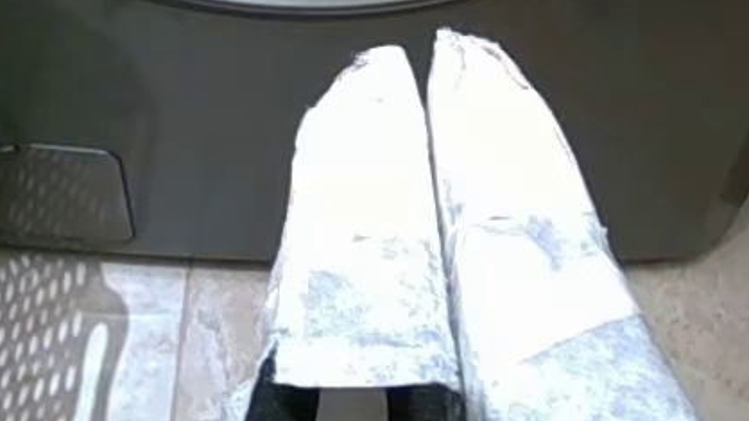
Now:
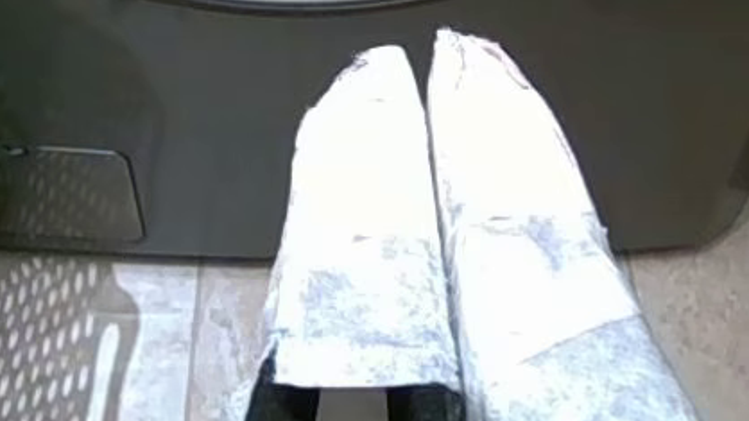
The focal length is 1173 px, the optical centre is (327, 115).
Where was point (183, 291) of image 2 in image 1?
[171, 292]
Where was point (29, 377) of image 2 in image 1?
[15, 375]
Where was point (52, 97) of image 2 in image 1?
[45, 95]
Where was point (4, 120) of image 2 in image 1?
out of view
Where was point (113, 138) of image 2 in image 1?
[105, 138]
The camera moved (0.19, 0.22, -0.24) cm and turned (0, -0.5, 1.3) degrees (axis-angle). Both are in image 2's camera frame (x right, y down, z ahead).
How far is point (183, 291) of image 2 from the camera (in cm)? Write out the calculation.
Match in image 1: (171, 292)
Lens distortion: small
Corrected for the turn = (171, 292) rotated by (0, 0.5, -1.3) degrees = (185, 295)
Parallax in y = 295 - 291 = 4 px, too small to triangulate
Depth ≈ 88.9 cm
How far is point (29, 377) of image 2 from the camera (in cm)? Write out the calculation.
Match in image 1: (15, 375)
Lens distortion: small
Corrected for the turn = (15, 375) rotated by (0, 0.5, -1.3) degrees = (32, 381)
Parallax in y = 381 - 377 = 4 px, too small to triangulate
Depth ≈ 83.7 cm
